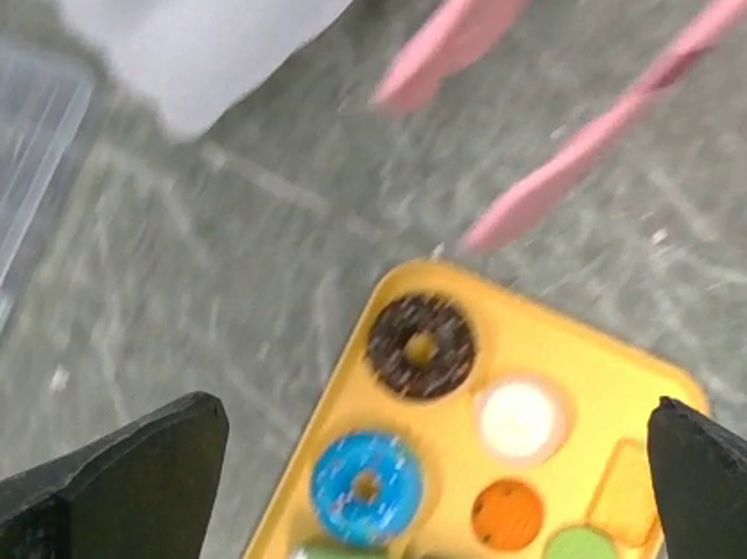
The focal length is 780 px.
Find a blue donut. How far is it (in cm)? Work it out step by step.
Position in the image: (368, 473)
Endpoints: (366, 430), (366, 545)
Size in the image = 545 - 430 = 115 px
True size ≈ 6.5 cm
Distance from the camera = focal length × true size / size in the image = 780 × 6.5 / 115 = 44.1 cm
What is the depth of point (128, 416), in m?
0.494
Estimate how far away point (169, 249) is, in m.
0.510
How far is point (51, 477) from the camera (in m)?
0.099
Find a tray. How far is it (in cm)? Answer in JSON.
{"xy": [609, 384], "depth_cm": 48.0}
